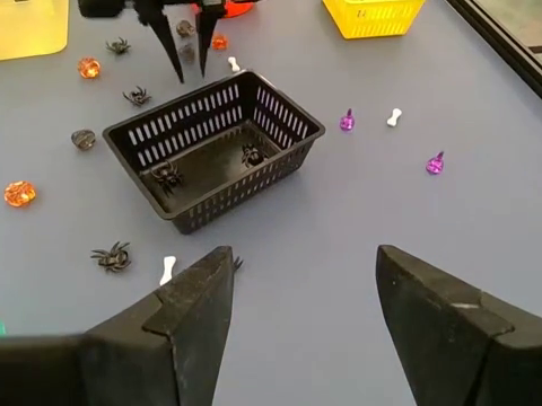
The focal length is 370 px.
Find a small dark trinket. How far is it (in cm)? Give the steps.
Pixel: (113, 259)
Endpoints: (94, 258), (128, 256)
Span in pixels = sqrt((128 - 94)^2 + (258 - 256)^2) = 34 px
True span: about 2.8 cm
Depth = focal length * true span / span in pixels = 370 * 2.8 / 34 = 30.5 cm
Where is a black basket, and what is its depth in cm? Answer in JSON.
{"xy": [191, 134], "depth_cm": 35.2}
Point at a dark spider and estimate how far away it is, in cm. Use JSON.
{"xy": [166, 174], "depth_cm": 34.0}
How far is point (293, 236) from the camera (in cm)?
31.1
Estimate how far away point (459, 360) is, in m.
0.07
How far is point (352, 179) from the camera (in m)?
0.35
